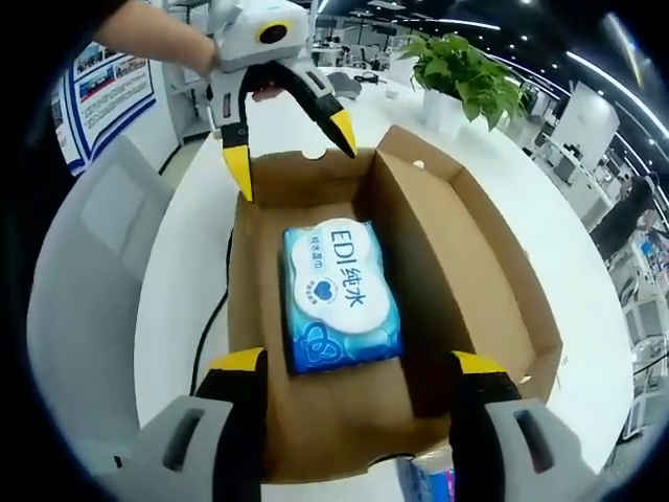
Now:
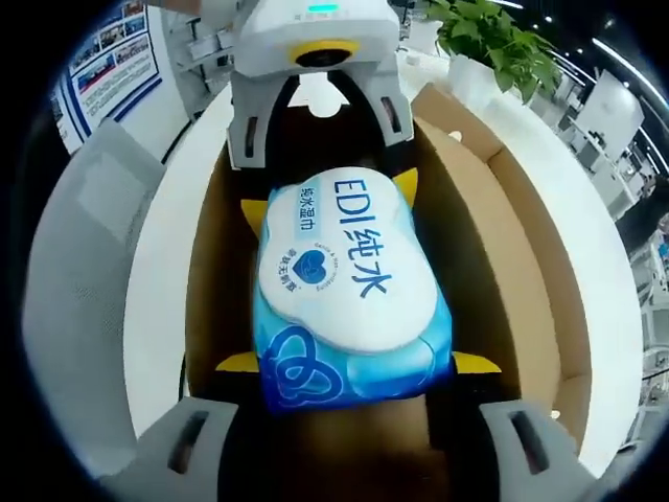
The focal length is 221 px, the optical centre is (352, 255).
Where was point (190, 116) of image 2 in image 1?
[180, 140]
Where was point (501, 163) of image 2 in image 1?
[461, 182]
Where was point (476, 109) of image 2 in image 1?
[442, 138]
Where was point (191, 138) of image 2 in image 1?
[194, 165]
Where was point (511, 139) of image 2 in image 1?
[478, 161]
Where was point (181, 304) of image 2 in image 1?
[193, 304]
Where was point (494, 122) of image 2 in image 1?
[463, 148]
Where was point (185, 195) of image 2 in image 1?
[193, 214]
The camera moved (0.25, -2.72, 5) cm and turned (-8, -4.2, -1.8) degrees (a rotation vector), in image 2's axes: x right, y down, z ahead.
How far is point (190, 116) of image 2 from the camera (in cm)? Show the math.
In image 1: (180, 140)
Lens distortion: too large to triangulate
Depth ≈ 156.7 cm
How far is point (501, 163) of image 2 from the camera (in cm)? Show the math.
In image 1: (461, 182)
Lens distortion: too large to triangulate
Depth ≈ 21.2 cm
